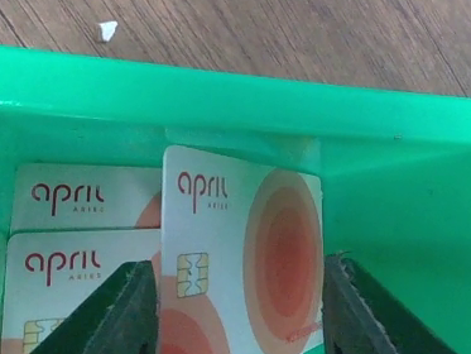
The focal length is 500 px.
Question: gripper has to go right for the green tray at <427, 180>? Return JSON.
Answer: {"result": true}

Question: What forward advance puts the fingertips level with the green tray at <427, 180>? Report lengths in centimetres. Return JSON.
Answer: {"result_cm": 3.2}

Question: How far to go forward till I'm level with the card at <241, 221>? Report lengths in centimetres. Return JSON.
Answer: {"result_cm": 2.6}

